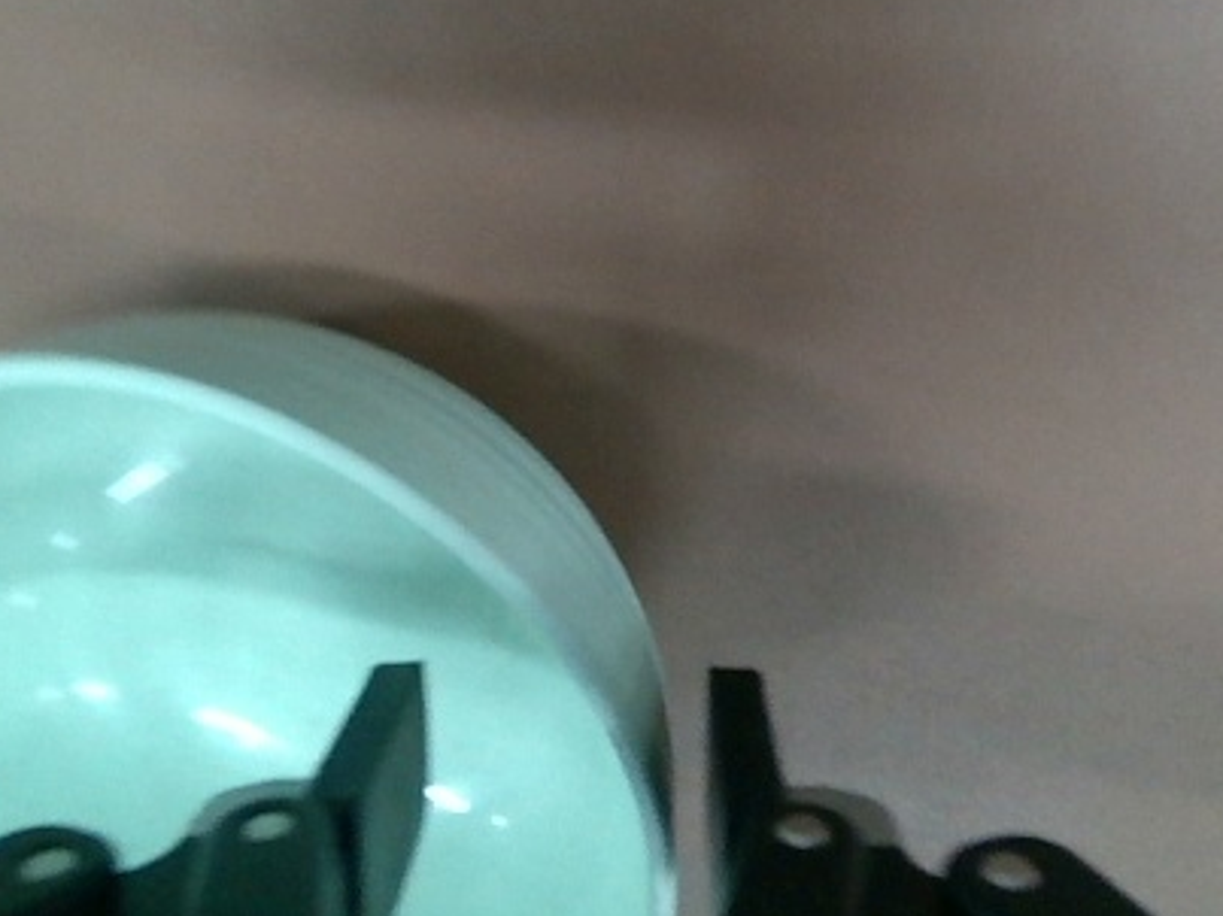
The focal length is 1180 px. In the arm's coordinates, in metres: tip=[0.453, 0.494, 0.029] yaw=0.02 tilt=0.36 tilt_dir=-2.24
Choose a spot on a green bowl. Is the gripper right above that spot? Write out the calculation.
Green bowl: pixel (65, 608)
Going straight down, the gripper lands at: (630, 586)
Offset right in the image ≈ -0.094 m
Offset up in the image ≈ -0.004 m
Image right, in the arm's axes = (cos(yaw), sin(yaw)) = (cos(0.02), sin(0.02)) = (1.000, 0.020)
Image up, in the arm's axes = (-sin(yaw), cos(yaw)) = (-0.020, 1.000)
Move = offset right × image right + offset up × image up = -0.094 × (1.000, 0.020) + (-0.004) × (-0.020, 1.000) = (-0.094, -0.006) m
New position = tip + move = (0.453, 0.494) + (-0.094, -0.006) = (0.359, 0.488) m
Length of the move = √((-0.094)² + (-0.006)²) = 0.094 m
Lined up (within 0.02 m)? 0.094 ≥ 0.02, so no
